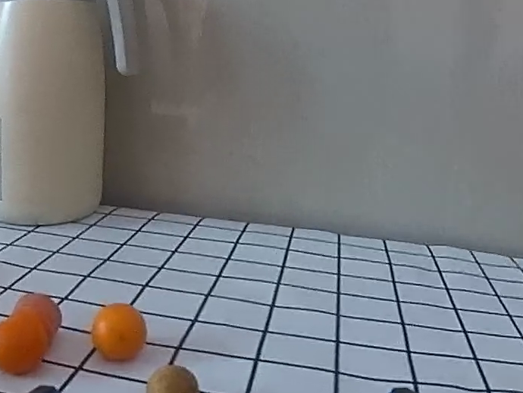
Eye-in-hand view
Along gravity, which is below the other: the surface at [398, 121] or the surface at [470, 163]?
The surface at [470, 163].
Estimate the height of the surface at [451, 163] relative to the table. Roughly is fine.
0.09 m.
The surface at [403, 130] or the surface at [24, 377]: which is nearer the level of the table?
The surface at [24, 377].
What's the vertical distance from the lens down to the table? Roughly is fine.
0.17 m.
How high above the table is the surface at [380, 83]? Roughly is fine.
0.16 m.
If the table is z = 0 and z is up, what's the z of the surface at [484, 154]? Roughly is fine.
0.10 m.
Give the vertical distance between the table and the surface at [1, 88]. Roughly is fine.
0.13 m.
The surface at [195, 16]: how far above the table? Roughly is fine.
0.21 m.
